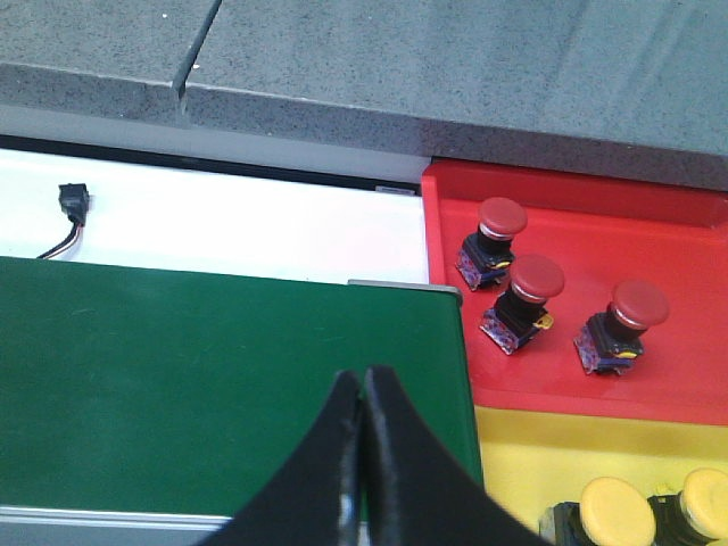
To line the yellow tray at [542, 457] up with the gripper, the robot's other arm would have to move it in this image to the left.
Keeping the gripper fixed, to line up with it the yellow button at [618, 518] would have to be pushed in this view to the left.
